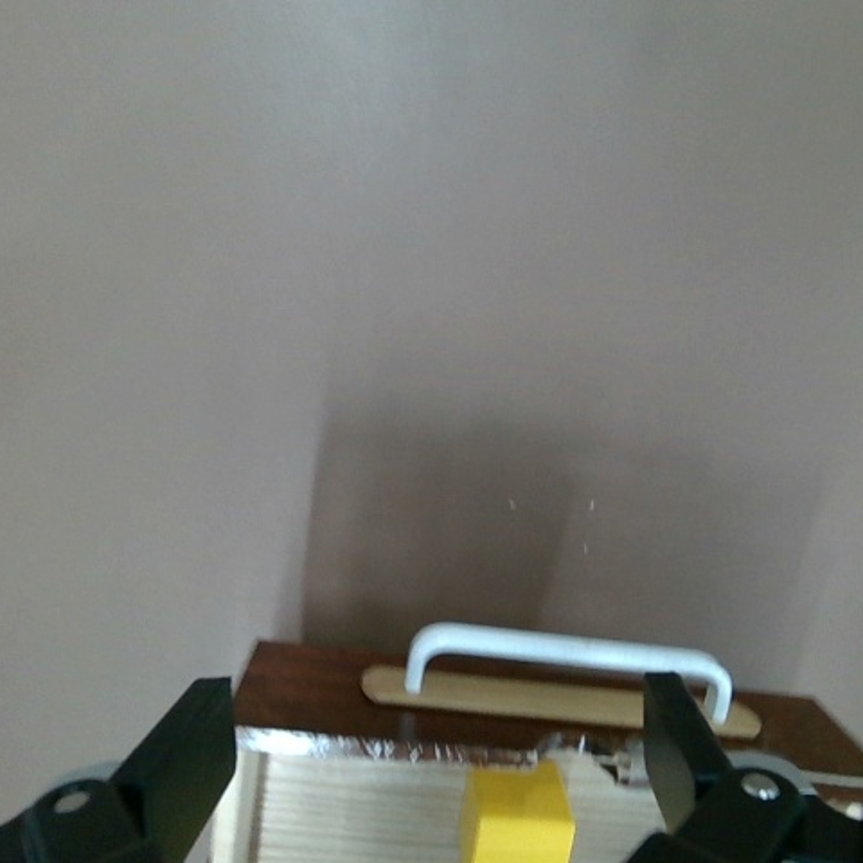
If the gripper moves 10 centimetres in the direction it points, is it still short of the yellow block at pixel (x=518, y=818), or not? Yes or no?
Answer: yes
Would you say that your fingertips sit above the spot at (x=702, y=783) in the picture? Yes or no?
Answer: yes
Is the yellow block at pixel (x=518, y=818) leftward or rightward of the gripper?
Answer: right
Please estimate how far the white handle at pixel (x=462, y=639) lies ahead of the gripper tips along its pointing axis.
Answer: 163 millimetres
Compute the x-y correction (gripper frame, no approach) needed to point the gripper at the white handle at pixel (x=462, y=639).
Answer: right by 2 millimetres and down by 58 millimetres
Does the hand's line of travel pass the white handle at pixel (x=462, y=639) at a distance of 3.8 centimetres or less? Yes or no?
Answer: no
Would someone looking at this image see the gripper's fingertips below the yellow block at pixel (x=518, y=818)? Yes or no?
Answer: no
